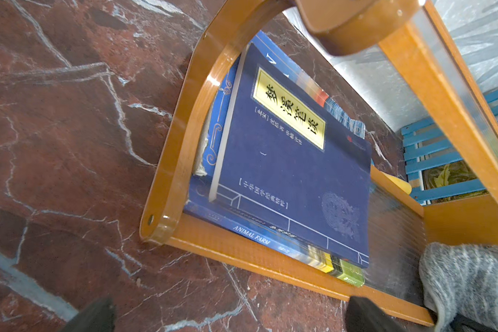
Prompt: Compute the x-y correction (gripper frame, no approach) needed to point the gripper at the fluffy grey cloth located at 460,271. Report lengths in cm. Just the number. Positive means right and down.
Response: [32.9, 19.1]

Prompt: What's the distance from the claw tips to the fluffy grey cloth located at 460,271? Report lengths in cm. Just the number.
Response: 42.6

